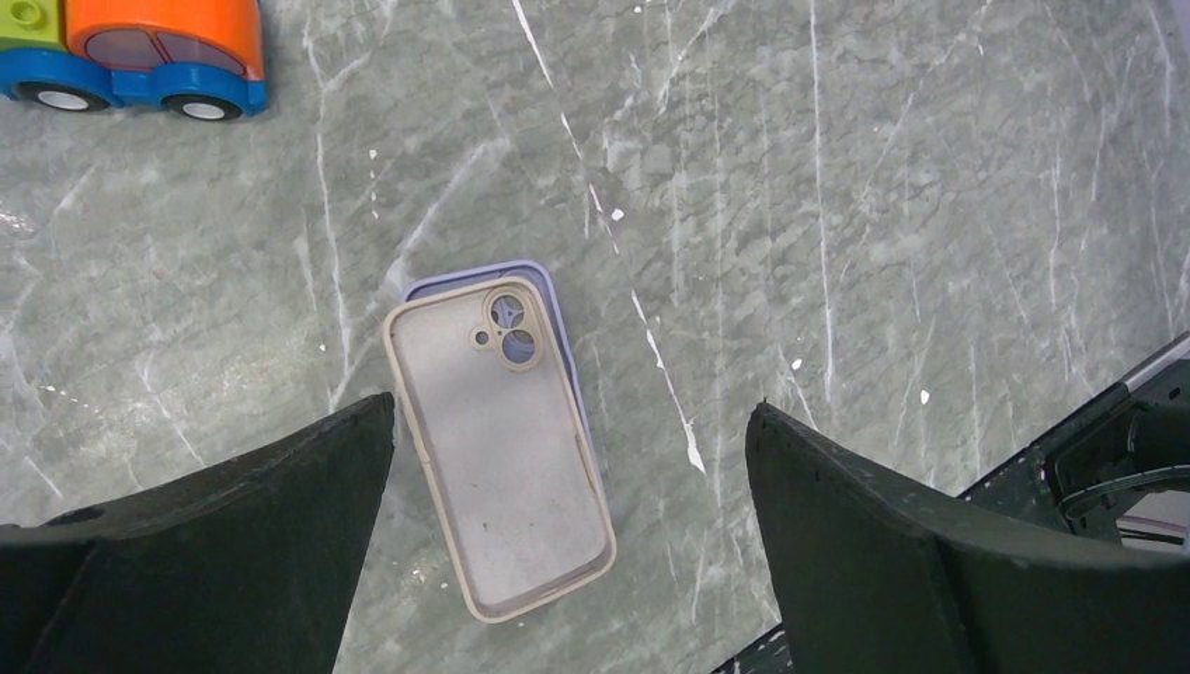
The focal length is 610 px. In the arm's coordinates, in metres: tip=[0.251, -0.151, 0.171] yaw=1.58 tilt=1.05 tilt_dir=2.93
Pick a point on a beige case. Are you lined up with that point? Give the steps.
Beige case: pixel (489, 407)
Spot straight below the gripper: (468, 413)
Gap right in the image: about 0.010 m
Gap up in the image: about 0.003 m
Image right, in the arm's axes = (cos(yaw), sin(yaw)) = (cos(1.58), sin(1.58)) = (-0.009, 1.000)
Image up, in the arm's axes = (-sin(yaw), cos(yaw)) = (-1.000, -0.009)
Move = gap right * image right + gap up * image up = 0.010 * (-0.009, 1.000) + 0.003 * (-1.000, -0.009) = (-0.003, 0.010) m
New position = tip + move = (0.251, -0.151) + (-0.003, 0.010) = (0.248, -0.141) m
Distance to move = sqrt((-0.003)^2 + 0.010^2) = 0.010 m
Lined up (within 0.02 m)? 0.010 < 0.02, so yes
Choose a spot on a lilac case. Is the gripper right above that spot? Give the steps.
Lilac case: pixel (526, 270)
Spot straight below the gripper: (468, 413)
Gap right in the image: about 0.028 m
Gap up in the image: about 0.073 m
Image right, in the arm's axes = (cos(yaw), sin(yaw)) = (cos(1.58), sin(1.58)) = (-0.009, 1.000)
Image up, in the arm's axes = (-sin(yaw), cos(yaw)) = (-1.000, -0.009)
Move = gap right * image right + gap up * image up = 0.028 * (-0.009, 1.000) + 0.073 * (-1.000, -0.009) = (-0.073, 0.027) m
New position = tip + move = (0.251, -0.151) + (-0.073, 0.027) = (0.178, -0.124) m
Distance to move = sqrt((-0.073)^2 + 0.027^2) = 0.078 m
Lined up (within 0.02 m)? 0.078 >= 0.02, so no
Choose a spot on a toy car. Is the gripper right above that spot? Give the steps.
Toy car: pixel (97, 55)
Spot straight below the gripper: (468, 413)
Gap right in the image: about -0.150 m
Gap up in the image: about 0.133 m
Image right, in the arm's axes = (cos(yaw), sin(yaw)) = (cos(1.58), sin(1.58)) = (-0.009, 1.000)
Image up, in the arm's axes = (-sin(yaw), cos(yaw)) = (-1.000, -0.009)
Move = gap right * image right + gap up * image up = -0.150 * (-0.009, 1.000) + 0.133 * (-1.000, -0.009) = (-0.132, -0.151) m
New position = tip + move = (0.251, -0.151) + (-0.132, -0.151) = (0.119, -0.302) m
Distance to move = sqrt((-0.132)^2 + (-0.151)^2) = 0.201 m
Lined up (within 0.02 m)? 0.201 >= 0.02, so no
